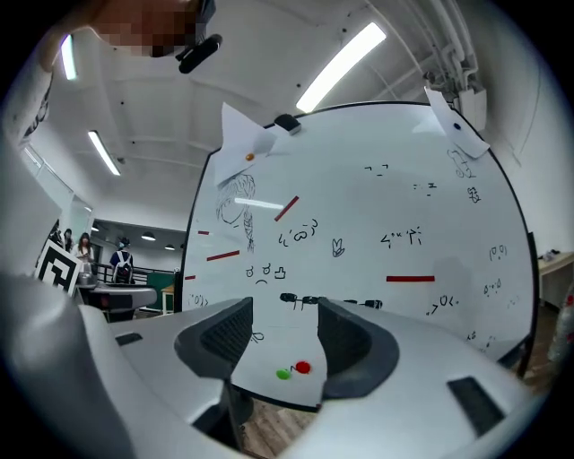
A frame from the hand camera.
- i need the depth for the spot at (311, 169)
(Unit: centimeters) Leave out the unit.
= 33.5
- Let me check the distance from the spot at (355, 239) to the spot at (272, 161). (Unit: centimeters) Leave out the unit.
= 32.9
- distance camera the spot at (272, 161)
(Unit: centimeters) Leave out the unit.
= 39.4
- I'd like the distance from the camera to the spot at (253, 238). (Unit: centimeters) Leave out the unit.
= 33.4
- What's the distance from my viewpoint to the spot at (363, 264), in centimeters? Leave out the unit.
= 23.2
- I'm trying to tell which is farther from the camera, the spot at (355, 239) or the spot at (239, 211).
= spot at (239, 211)
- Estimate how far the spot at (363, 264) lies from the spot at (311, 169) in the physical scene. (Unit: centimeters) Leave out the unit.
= 26.0
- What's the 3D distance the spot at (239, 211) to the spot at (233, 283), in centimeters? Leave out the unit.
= 20.2
